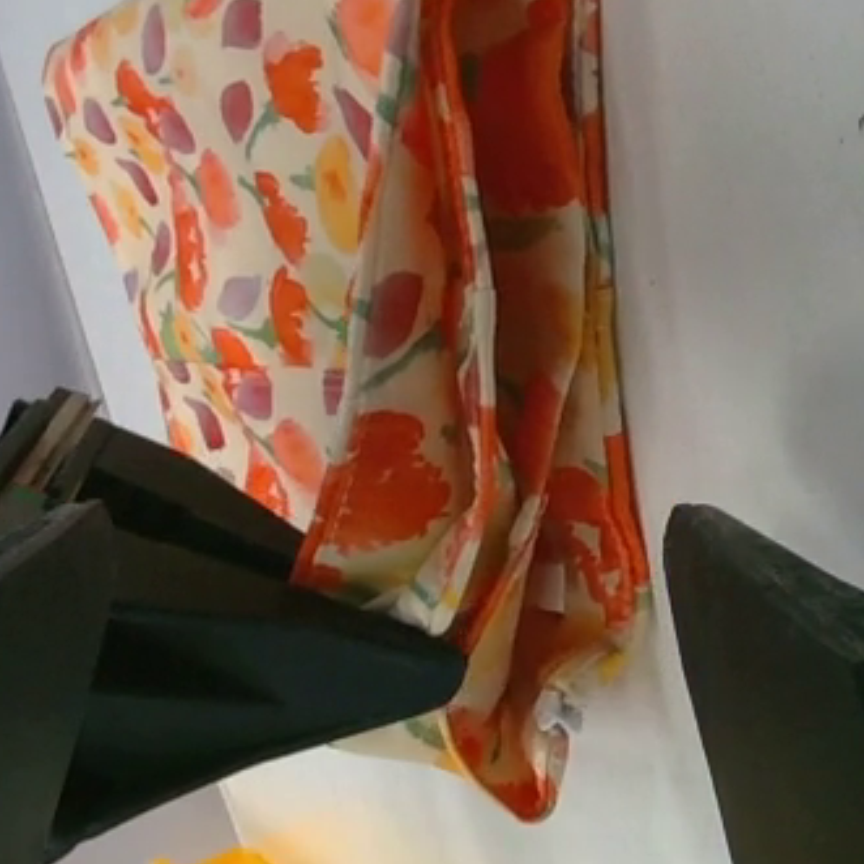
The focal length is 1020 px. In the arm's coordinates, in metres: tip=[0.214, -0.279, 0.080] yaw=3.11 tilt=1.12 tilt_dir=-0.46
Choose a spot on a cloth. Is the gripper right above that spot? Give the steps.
Cloth: pixel (387, 322)
Where the gripper would land: (694, 425)
Offset right in the picture ≈ -0.032 m
Offset up in the picture ≈ 0.015 m
Picture right, in the arm's axes = (cos(yaw), sin(yaw)) = (cos(3.11), sin(3.11)) = (-1.000, 0.032)
Picture up, in the arm's axes = (-sin(yaw), cos(yaw)) = (-0.032, -1.000)
Move = offset right × picture right + offset up × picture up = -0.032 × (-1.000, 0.032) + 0.015 × (-0.032, -1.000) = (0.032, -0.016) m
New position = tip + move = (0.214, -0.279) + (0.032, -0.016) = (0.246, -0.295) m
Distance to move = √(0.032² + (-0.016)²) = 0.036 m
Lined up (within 0.02 m)? 0.036 ≥ 0.02, so no
